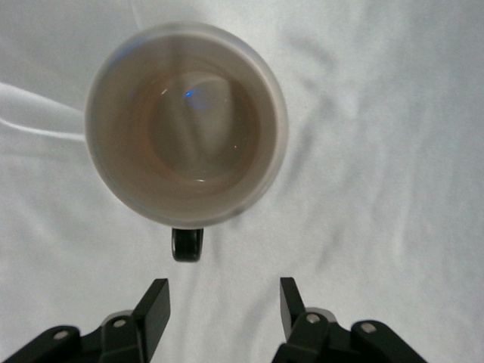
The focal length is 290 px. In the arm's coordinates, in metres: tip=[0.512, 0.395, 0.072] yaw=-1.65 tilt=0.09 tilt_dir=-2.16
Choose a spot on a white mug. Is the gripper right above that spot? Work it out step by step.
White mug: at (187, 117)
Spot straight below the gripper: (222, 243)
Error right in the picture ≈ -0.022 m
Error up in the picture ≈ 0.098 m
Picture right, in the arm's axes = (cos(yaw), sin(yaw)) = (cos(-1.65), sin(-1.65)) = (-0.079, -0.997)
Picture up, in the arm's axes = (-sin(yaw), cos(yaw)) = (0.997, -0.079)
Move = error right × picture right + error up × picture up = -0.022 × (-0.079, -0.997) + 0.098 × (0.997, -0.079) = (0.099, 0.014) m
New position = tip + move = (0.512, 0.395) + (0.099, 0.014) = (0.611, 0.409) m
Distance to move = √(0.099² + 0.014²) = 0.100 m
Lined up (within 0.02 m)? 0.100 ≥ 0.02, so no
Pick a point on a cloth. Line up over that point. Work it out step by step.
Cloth: at (370, 213)
Spot straight below the gripper: (222, 243)
Error right in the picture ≈ 0.123 m
Error up in the picture ≈ 0.020 m
Picture right, in the arm's axes = (cos(yaw), sin(yaw)) = (cos(-1.65), sin(-1.65)) = (-0.079, -0.997)
Picture up, in the arm's axes = (-sin(yaw), cos(yaw)) = (0.997, -0.079)
Move = error right × picture right + error up × picture up = 0.123 × (-0.079, -0.997) + 0.020 × (0.997, -0.079) = (0.010, -0.124) m
New position = tip + move = (0.512, 0.395) + (0.010, -0.124) = (0.522, 0.271) m
Distance to move = √(0.010² + (-0.124)²) = 0.124 m
Lined up to begin with (within 0.02 m)? 0.124 ≥ 0.02, so no
